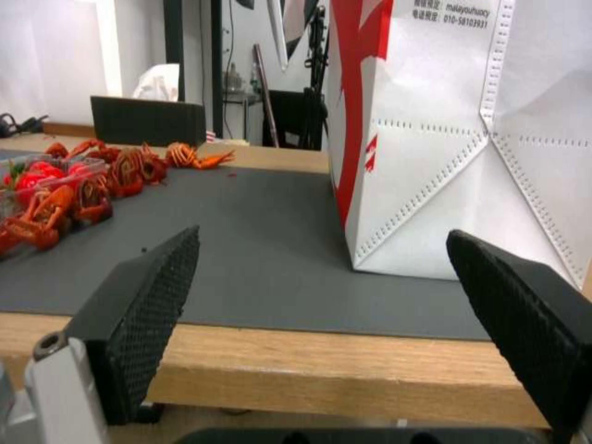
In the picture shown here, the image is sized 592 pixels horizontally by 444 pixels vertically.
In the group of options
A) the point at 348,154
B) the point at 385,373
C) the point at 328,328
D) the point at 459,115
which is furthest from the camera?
the point at 348,154

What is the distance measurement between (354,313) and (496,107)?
0.162m

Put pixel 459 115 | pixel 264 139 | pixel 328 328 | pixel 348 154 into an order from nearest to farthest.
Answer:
1. pixel 328 328
2. pixel 459 115
3. pixel 348 154
4. pixel 264 139

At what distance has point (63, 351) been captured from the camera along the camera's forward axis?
0.066 meters

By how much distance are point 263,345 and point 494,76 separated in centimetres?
22.3

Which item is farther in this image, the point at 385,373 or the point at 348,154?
the point at 348,154

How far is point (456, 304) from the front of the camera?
0.746 feet

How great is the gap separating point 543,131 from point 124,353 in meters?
0.290

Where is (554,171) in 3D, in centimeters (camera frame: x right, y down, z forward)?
(20.2, -3.0, 23.5)

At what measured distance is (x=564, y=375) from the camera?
0.071 m

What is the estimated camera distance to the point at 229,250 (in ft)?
0.924

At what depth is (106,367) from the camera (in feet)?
0.226

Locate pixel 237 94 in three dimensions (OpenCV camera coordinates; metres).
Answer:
(-0.377, -0.604, 1.886)

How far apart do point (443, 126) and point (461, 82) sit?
27 mm

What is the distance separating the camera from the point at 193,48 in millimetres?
1053

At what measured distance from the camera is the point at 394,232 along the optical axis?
0.250 m

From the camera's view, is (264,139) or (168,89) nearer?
(168,89)

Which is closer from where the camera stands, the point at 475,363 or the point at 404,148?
the point at 475,363

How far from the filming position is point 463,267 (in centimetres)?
11.2

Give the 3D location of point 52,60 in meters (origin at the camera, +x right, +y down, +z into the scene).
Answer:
(-0.588, -0.292, 0.716)

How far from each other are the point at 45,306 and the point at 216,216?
0.178 metres

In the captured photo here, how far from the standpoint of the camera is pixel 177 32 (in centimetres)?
87.9

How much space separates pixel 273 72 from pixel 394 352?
291.3 centimetres
